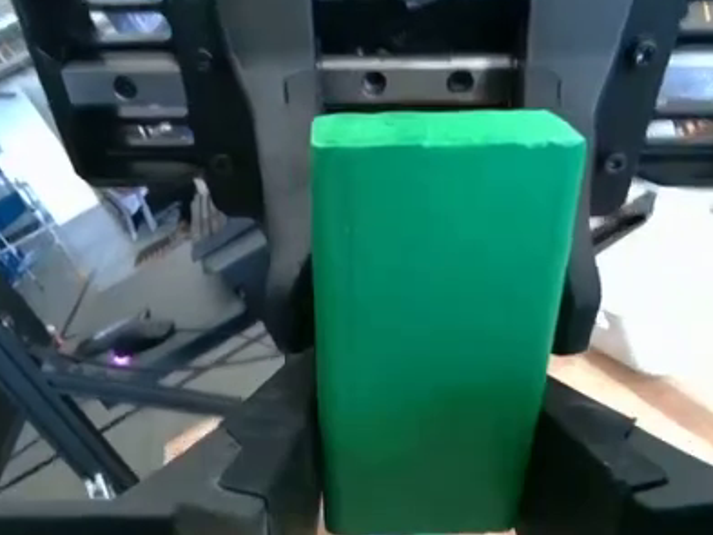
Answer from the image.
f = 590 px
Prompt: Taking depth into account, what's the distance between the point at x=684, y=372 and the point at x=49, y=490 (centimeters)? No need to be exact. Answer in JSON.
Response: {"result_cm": 280}

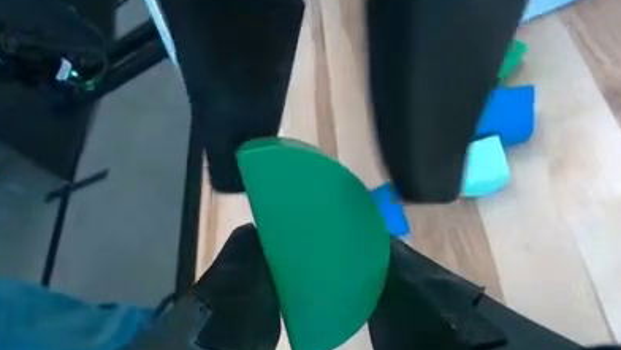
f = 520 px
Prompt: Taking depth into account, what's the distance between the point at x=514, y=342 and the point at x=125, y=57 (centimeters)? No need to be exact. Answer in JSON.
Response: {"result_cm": 68}

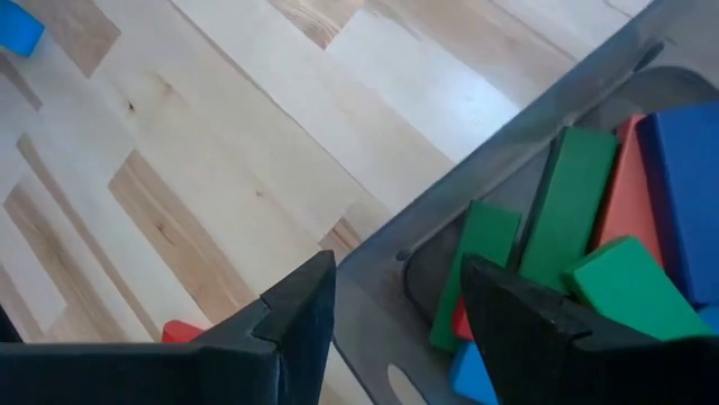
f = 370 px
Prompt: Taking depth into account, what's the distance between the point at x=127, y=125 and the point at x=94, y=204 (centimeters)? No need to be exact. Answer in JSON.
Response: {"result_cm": 6}

